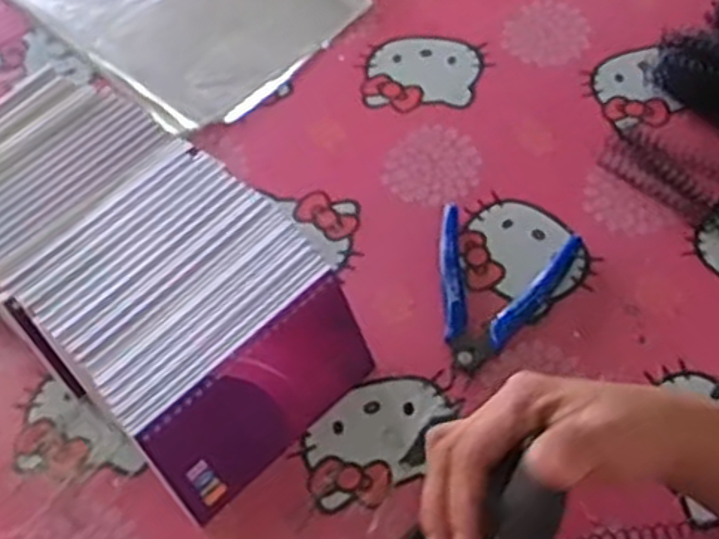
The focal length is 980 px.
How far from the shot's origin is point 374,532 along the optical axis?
50.5 cm

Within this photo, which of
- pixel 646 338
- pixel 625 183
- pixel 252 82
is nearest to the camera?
pixel 646 338

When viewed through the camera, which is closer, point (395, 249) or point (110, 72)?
point (395, 249)

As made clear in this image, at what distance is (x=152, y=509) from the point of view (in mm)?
520

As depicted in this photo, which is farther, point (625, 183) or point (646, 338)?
point (625, 183)

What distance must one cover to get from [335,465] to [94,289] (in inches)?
6.22

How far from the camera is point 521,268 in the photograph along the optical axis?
0.59 m

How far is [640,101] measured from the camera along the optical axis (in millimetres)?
657

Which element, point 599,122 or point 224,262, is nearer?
point 224,262

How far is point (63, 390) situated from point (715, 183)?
0.41m

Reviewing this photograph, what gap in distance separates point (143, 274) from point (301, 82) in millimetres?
226

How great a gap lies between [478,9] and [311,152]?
6.94 inches

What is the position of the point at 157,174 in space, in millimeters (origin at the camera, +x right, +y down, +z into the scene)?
(-113, -53, 554)

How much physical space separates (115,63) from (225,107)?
102mm

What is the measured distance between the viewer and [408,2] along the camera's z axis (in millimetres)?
725

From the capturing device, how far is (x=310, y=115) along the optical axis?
670 millimetres

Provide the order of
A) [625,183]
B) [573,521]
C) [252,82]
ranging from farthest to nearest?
[252,82], [625,183], [573,521]

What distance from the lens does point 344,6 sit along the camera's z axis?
28.24 inches

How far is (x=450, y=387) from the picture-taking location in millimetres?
550

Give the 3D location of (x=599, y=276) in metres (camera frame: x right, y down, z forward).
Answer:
(0.144, 0.004, 0.583)

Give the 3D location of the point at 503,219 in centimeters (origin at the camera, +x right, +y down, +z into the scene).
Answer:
(9.1, -3.1, 61.3)

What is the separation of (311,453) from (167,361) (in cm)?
10.0

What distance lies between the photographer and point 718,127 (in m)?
0.63
